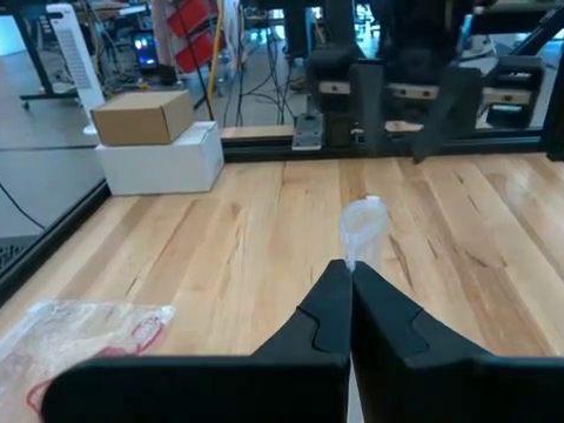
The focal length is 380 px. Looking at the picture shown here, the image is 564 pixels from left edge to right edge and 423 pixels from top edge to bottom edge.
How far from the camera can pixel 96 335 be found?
0.371 meters

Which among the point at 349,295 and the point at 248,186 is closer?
the point at 349,295

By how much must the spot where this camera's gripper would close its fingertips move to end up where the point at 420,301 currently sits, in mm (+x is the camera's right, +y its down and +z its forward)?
(115, 68, 252)

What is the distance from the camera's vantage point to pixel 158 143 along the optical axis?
56.0cm

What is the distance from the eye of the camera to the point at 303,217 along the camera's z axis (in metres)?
0.508

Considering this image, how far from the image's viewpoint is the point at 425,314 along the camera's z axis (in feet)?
0.232

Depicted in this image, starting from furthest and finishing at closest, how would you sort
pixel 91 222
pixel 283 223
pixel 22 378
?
pixel 91 222 → pixel 283 223 → pixel 22 378

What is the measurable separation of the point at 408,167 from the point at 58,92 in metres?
4.074

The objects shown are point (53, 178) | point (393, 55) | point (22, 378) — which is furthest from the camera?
point (53, 178)

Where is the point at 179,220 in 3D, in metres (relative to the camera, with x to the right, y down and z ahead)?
(-0.140, 0.012, 0.538)

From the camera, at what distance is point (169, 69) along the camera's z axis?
3651 mm

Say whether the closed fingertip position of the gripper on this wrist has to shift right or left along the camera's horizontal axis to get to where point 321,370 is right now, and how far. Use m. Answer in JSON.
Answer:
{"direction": "left", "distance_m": 0.016}

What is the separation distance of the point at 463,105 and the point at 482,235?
222mm

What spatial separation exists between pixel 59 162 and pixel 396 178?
288.4cm

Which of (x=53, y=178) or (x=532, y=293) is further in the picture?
(x=53, y=178)

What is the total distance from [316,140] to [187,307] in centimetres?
39.2

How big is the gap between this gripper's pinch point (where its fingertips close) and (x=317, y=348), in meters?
0.051

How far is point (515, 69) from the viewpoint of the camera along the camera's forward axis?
25.6 cm

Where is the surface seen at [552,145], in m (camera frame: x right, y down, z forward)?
(0.450, -0.111, 0.593)

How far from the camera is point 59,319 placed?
15.58 inches

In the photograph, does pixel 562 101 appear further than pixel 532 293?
Yes

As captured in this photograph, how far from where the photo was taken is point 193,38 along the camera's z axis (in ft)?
11.265

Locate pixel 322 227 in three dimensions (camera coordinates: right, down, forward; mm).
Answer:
(53, 20, 487)

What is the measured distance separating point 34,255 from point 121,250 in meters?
0.098

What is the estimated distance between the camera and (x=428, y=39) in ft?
0.946

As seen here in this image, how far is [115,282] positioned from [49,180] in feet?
8.351

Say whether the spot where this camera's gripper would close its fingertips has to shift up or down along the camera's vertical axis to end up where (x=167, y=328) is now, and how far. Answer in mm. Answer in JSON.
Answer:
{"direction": "down", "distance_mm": 91}
